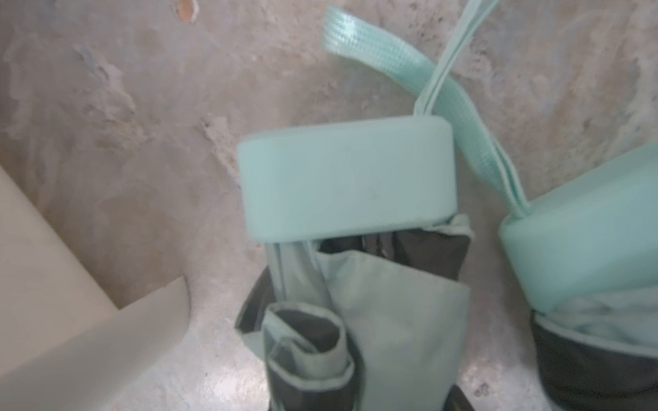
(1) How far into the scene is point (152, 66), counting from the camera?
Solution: 11.3 cm
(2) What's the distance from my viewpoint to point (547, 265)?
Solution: 7.1 cm
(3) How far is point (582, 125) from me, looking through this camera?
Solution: 8.6 cm
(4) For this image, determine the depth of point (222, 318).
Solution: 12.0 cm
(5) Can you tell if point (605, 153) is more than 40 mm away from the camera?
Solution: yes
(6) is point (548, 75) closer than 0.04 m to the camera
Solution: no
